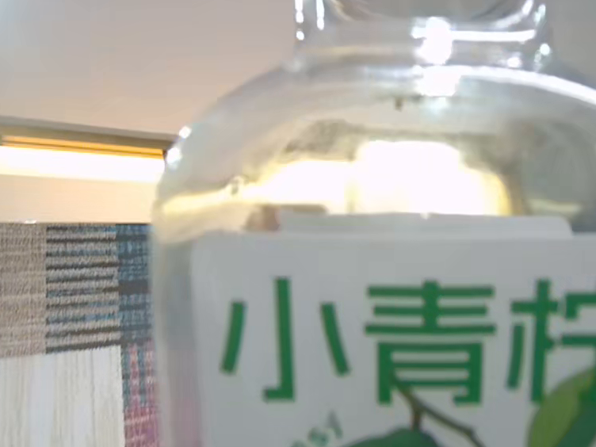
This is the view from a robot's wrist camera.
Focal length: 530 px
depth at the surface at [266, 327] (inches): 2.5
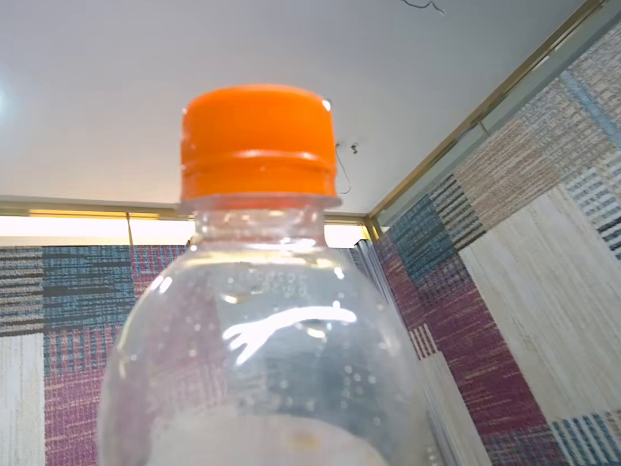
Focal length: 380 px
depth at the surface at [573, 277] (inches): 24.6
